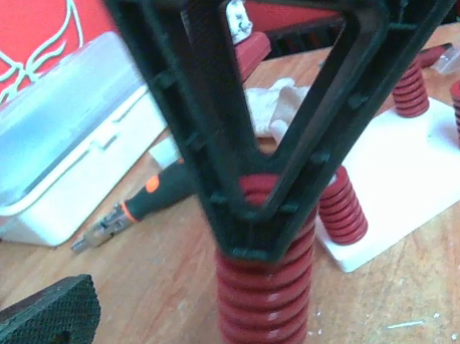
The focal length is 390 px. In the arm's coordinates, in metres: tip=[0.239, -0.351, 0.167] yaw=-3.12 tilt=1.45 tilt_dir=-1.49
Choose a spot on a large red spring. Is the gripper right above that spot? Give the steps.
Large red spring: pixel (264, 300)
Going straight down, the gripper lands at: (283, 292)
Error right in the picture ~ -0.009 m
Error up in the picture ~ 0.004 m
Picture right, in the arm's axes = (cos(yaw), sin(yaw)) = (cos(-3.12), sin(-3.12)) = (-1.000, -0.022)
Picture up, in the arm's axes = (-sin(yaw), cos(yaw)) = (0.022, -1.000)
Move = error right * picture right + error up * picture up = -0.009 * (-1.000, -0.022) + 0.004 * (0.022, -1.000) = (0.009, -0.004) m
Goal = tip + move = (0.239, -0.351) + (0.009, -0.004) = (0.248, -0.355) m
Distance to move = sqrt(0.009**2 + (-0.004)**2) = 0.010 m
Lined up (within 0.02 m)? 0.010 < 0.02, so yes
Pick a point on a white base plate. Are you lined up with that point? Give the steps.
White base plate: pixel (409, 167)
Going straight down, the gripper lands at: (283, 292)
Error right in the picture ~ 0.050 m
Error up in the picture ~ 0.188 m
Picture right, in the arm's axes = (cos(yaw), sin(yaw)) = (cos(-3.12), sin(-3.12)) = (-1.000, -0.022)
Picture up, in the arm's axes = (-sin(yaw), cos(yaw)) = (0.022, -1.000)
Move = error right * picture right + error up * picture up = 0.050 * (-1.000, -0.022) + 0.188 * (0.022, -1.000) = (-0.046, -0.189) m
Goal = tip + move = (0.239, -0.351) + (-0.046, -0.189) = (0.193, -0.540) m
Distance to move = sqrt((-0.046)**2 + (-0.189)**2) = 0.195 m
Lined up (within 0.02 m)? 0.195 >= 0.02, so no
